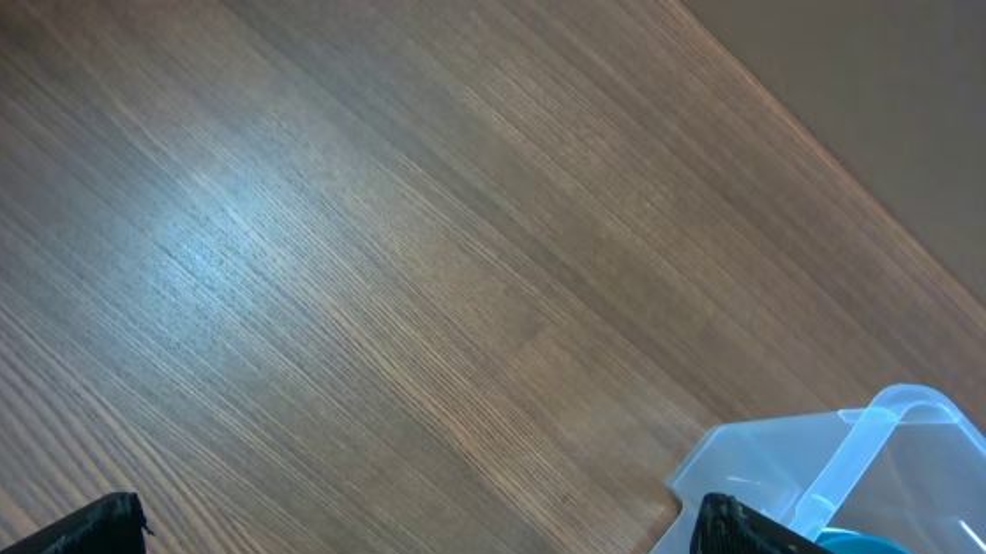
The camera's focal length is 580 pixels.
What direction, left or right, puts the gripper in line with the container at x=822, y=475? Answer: Right
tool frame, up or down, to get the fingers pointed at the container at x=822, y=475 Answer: Down
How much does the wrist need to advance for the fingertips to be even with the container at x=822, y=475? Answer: 0.130 m
